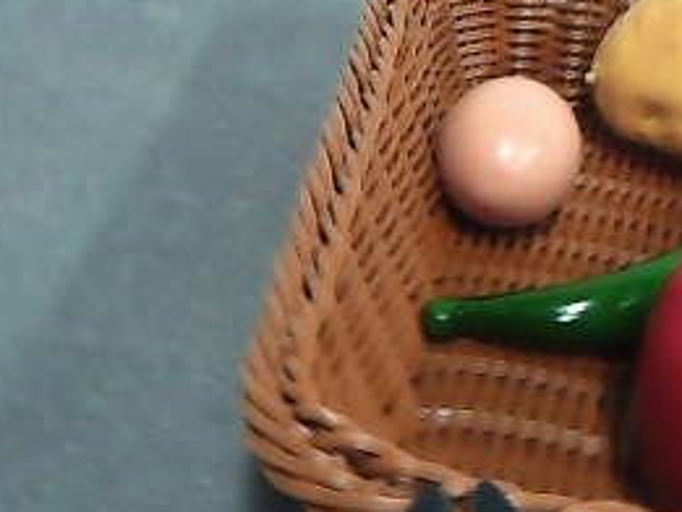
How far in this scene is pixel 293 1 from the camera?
500 millimetres

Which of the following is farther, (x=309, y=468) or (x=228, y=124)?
(x=228, y=124)

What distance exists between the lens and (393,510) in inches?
7.79

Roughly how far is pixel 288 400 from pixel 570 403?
11.1 cm

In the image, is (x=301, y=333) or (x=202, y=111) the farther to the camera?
(x=202, y=111)

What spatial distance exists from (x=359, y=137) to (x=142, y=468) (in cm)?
9.3

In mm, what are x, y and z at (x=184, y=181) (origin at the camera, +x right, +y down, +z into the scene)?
(-49, -23, 377)

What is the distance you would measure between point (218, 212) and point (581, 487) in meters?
0.145

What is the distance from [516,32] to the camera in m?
0.432

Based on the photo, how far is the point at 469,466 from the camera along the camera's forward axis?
0.278 m

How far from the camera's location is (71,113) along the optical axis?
15.77 inches

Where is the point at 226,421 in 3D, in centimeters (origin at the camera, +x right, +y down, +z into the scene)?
(-2.8, 4.0, 29.3)

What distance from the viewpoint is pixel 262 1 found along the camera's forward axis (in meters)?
0.495

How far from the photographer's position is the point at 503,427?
29.0cm

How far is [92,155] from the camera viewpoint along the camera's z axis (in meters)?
0.381

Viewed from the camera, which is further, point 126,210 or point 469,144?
point 126,210

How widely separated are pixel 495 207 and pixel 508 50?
11.6 centimetres
